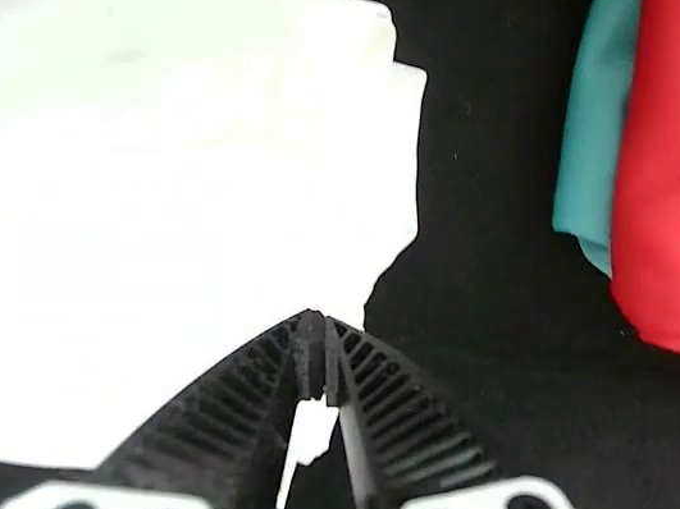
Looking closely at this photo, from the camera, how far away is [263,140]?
0.187m

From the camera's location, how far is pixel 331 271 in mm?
198

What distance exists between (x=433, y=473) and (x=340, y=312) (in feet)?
0.377

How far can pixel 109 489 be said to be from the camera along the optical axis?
0.270ft

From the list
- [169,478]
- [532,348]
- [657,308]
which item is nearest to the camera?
[169,478]

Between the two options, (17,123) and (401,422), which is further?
(17,123)

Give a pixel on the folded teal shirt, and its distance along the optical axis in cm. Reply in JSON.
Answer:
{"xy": [583, 152], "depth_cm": 18.0}

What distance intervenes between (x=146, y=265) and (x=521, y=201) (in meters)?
0.127

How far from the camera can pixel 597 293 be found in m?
0.206

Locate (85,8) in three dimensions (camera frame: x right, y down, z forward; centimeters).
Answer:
(-8.1, -7.9, 18.4)

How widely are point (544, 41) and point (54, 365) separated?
0.635 ft

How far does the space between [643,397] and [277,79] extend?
170 mm

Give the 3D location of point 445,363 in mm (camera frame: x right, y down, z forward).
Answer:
(38, 39, 210)

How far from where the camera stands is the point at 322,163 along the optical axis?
193mm

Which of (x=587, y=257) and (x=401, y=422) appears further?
(x=587, y=257)

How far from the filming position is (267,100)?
18.5 cm

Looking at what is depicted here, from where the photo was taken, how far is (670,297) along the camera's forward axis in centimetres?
15.4

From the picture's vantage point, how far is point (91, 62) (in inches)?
7.14
